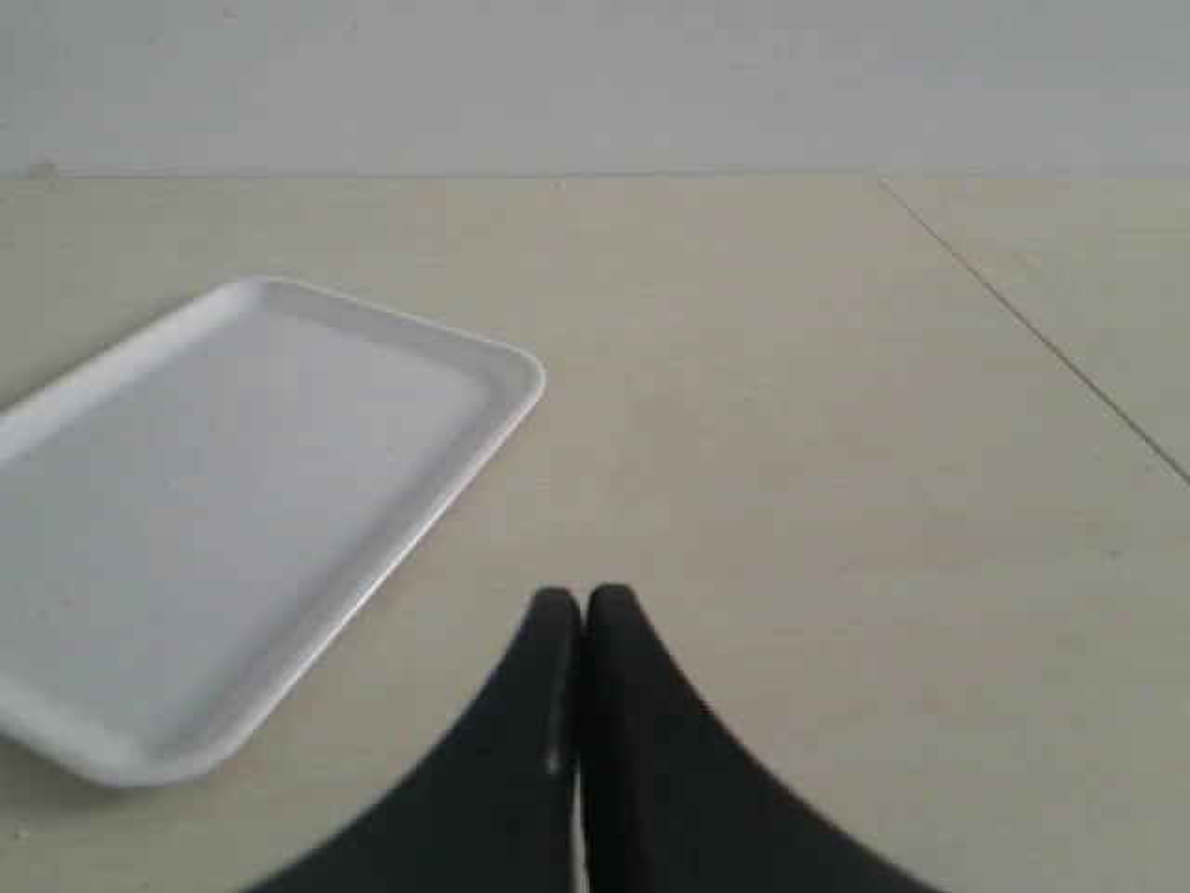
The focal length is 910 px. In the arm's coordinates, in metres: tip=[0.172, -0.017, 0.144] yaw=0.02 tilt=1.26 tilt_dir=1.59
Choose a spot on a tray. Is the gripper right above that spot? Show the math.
Tray: pixel (216, 488)
Going straight down, the gripper lands: below the image
Gap right in the image: about -0.145 m
Gap up in the image: about 0.199 m
Image right, in the arm's axes = (cos(yaw), sin(yaw)) = (cos(0.02), sin(0.02)) = (1.000, 0.020)
Image up, in the arm's axes = (-sin(yaw), cos(yaw)) = (-0.020, 1.000)
Move = gap right * image right + gap up * image up = -0.145 * (1.000, 0.020) + 0.199 * (-0.020, 1.000) = (-0.149, 0.196) m
Goal = tip + move = (0.172, -0.017) + (-0.149, 0.196) = (0.023, 0.179) m
Length of the move = sqrt((-0.149)^2 + 0.196^2) = 0.246 m
Lined up (within 0.02 m)? 0.246 >= 0.02, so no
